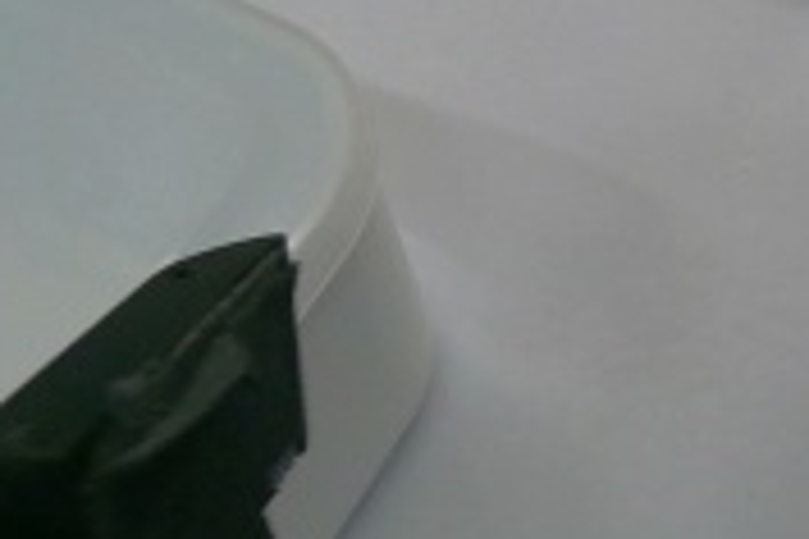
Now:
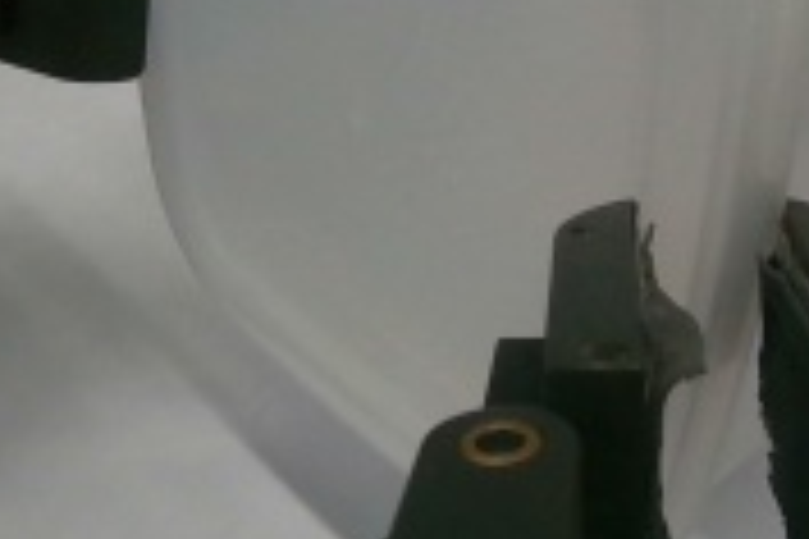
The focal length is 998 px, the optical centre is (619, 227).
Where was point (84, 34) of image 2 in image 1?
moved
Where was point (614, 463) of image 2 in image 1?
on the gripper
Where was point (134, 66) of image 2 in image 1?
moved
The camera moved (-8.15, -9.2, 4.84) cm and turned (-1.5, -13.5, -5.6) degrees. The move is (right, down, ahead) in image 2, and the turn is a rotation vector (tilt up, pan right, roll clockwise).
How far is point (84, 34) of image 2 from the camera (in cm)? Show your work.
Match in image 1: it moved, so can't triangulate
Estimated depth ≈ 16.4 cm
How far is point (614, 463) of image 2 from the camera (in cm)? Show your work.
Match in image 1: it moves with the camera, so can't triangulate
Estimated depth ≈ 7.6 cm
